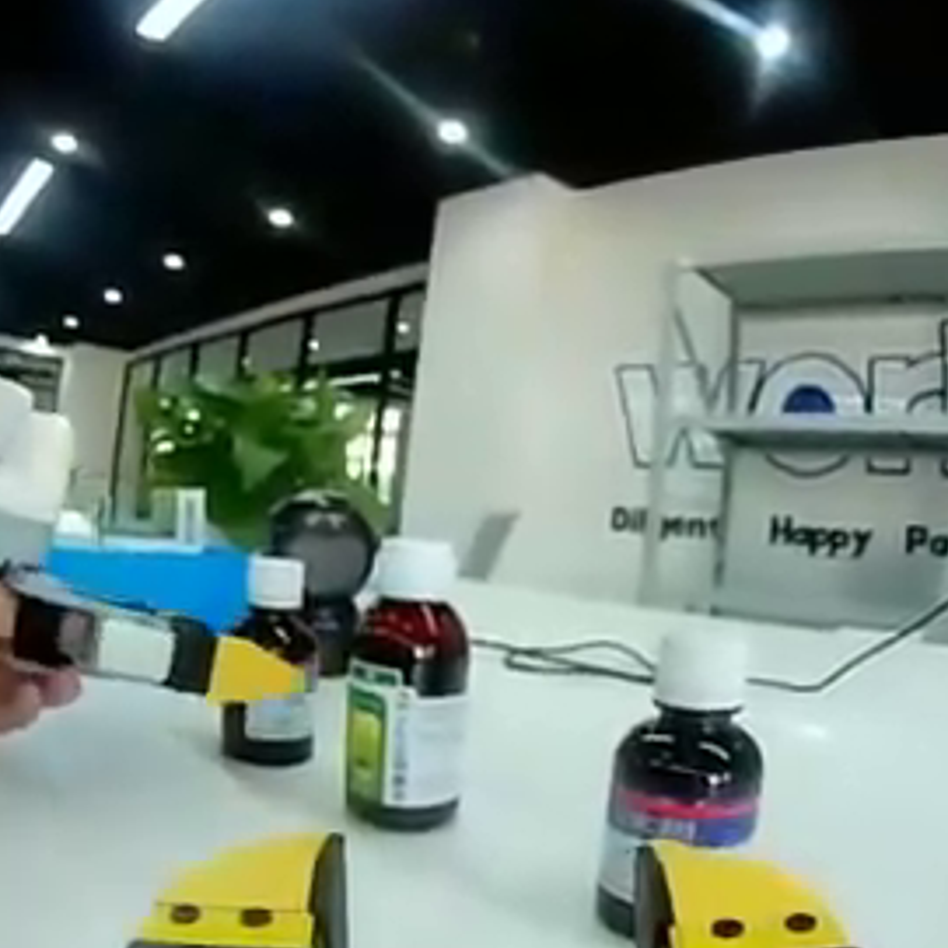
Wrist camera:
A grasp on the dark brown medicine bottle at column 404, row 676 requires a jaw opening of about 4.6 cm.
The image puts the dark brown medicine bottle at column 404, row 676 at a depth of 27.1 cm.
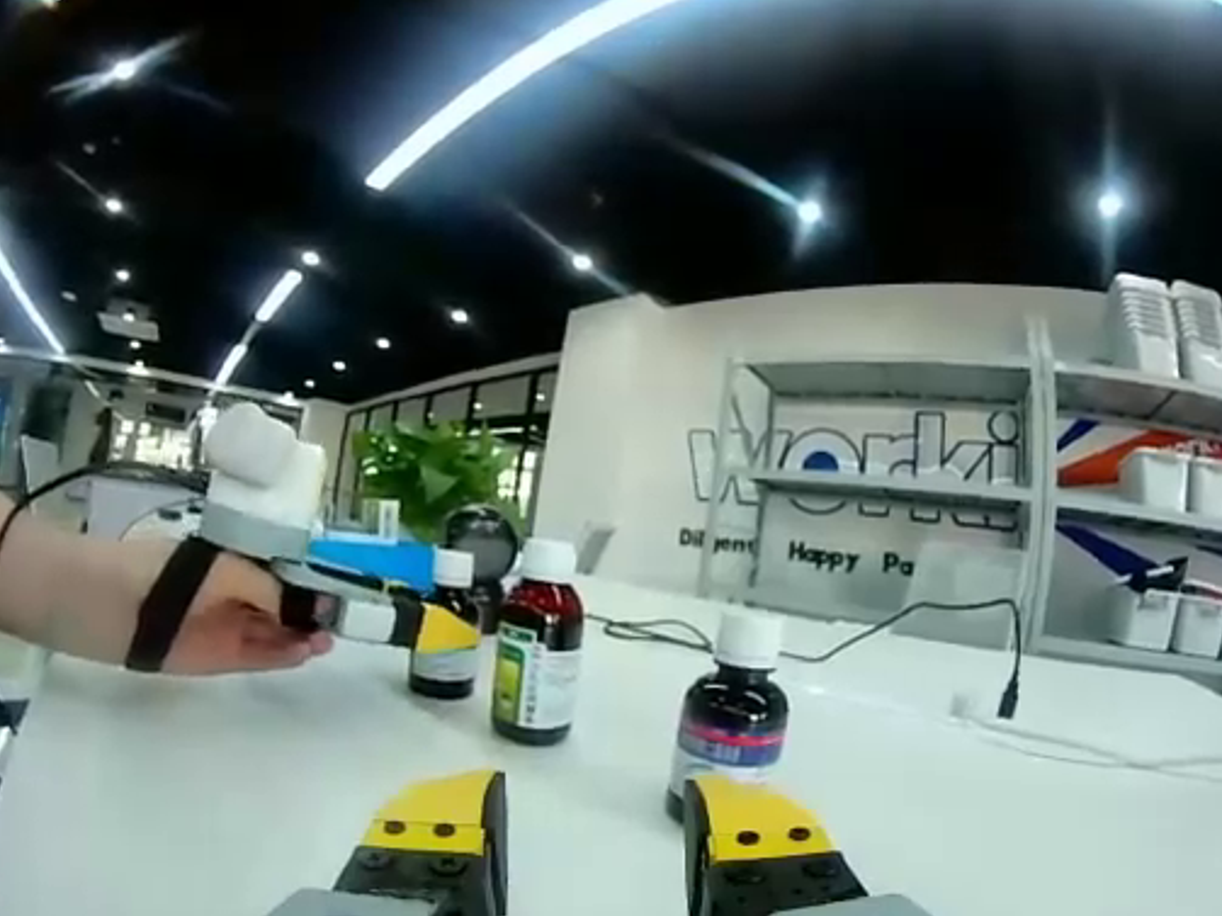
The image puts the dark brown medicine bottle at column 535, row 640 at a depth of 27.0 cm.
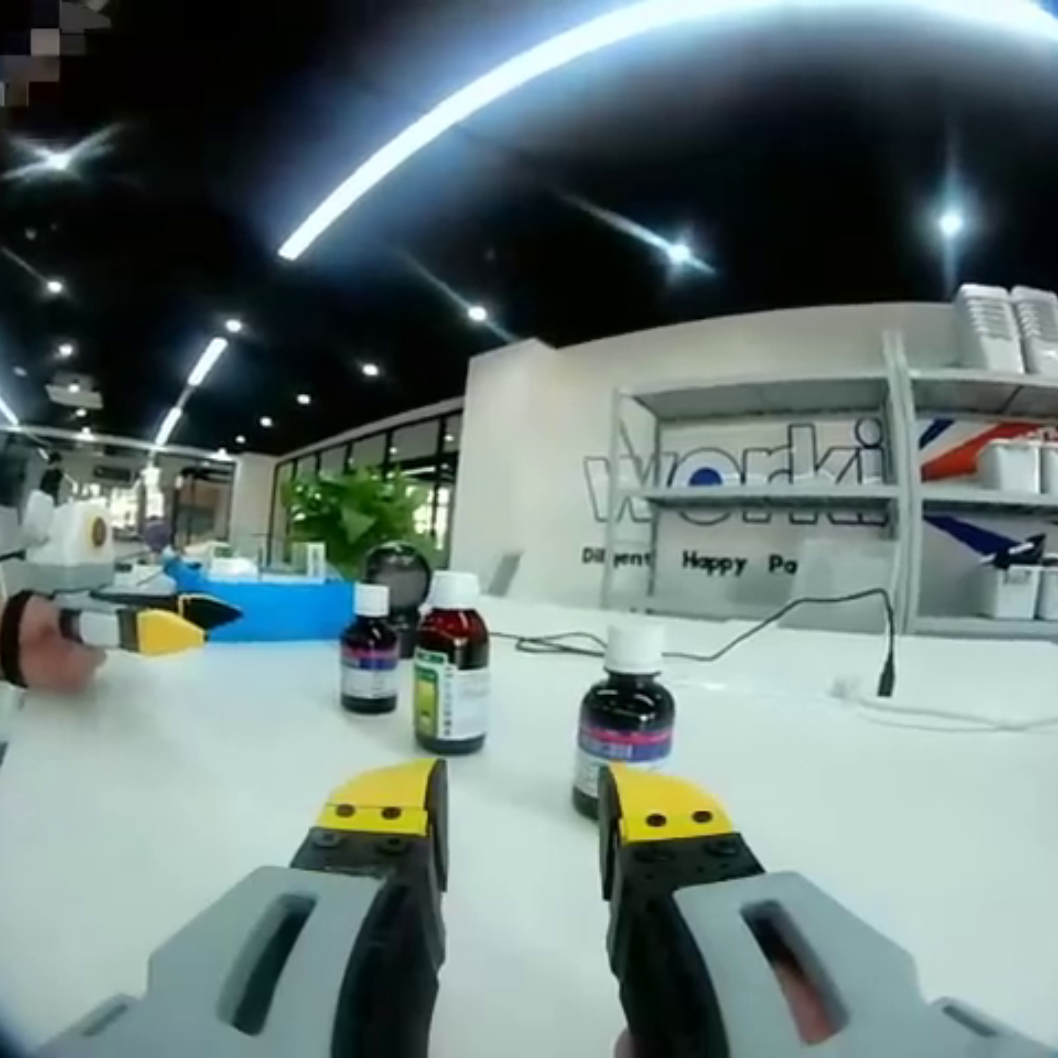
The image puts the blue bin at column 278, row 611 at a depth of 52.6 cm.
